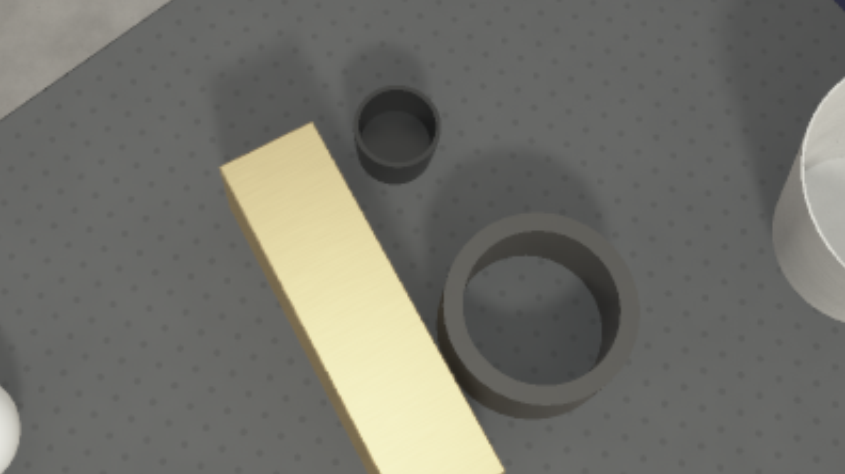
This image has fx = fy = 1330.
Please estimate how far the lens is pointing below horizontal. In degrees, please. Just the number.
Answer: 74
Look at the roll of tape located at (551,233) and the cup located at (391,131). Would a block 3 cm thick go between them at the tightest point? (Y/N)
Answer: Y.
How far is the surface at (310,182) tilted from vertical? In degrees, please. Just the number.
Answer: 90
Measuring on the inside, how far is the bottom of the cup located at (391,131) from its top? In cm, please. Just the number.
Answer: 3
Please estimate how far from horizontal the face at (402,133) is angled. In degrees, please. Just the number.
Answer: 0
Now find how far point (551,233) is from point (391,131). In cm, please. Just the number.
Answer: 11
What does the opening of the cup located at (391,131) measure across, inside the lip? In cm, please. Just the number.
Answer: 4
